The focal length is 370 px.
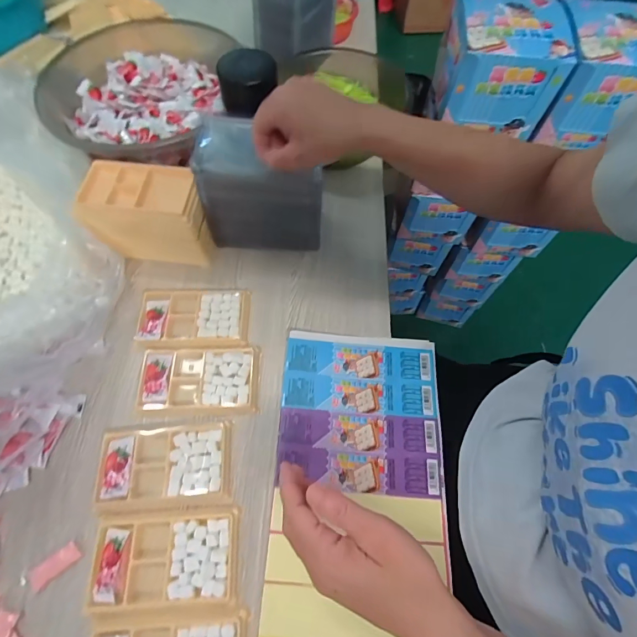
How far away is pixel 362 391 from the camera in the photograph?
42.1cm

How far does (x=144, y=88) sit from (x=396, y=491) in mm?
682

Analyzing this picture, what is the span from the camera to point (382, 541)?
0.786 ft

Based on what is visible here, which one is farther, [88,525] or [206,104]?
[206,104]

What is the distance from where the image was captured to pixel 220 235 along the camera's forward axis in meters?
0.48

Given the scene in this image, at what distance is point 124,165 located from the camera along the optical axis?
0.45m

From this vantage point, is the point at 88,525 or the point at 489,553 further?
the point at 88,525

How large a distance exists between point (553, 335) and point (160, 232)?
47.08 inches

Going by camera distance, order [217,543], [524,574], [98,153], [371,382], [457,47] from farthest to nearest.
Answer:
[457,47]
[98,153]
[371,382]
[217,543]
[524,574]

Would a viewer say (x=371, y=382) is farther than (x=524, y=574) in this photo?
Yes

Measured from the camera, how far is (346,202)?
1.799 feet

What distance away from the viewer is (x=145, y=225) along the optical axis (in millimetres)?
439

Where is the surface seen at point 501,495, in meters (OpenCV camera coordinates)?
(0.162, 0.156, 0.327)

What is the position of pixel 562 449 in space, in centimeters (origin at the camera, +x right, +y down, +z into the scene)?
(17.0, 9.2, 25.8)

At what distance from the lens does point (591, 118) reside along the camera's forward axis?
551mm

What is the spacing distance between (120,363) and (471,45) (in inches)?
23.94

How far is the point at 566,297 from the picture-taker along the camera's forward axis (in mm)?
1118

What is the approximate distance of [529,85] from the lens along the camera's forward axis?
52.3 centimetres

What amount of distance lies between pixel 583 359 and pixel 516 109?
47.1 cm

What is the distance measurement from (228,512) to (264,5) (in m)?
0.70

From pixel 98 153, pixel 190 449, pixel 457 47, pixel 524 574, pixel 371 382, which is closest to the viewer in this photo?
pixel 524 574

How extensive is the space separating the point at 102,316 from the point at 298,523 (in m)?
0.33

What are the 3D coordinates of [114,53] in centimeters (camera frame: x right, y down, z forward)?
(-33.8, -43.8, 61.2)
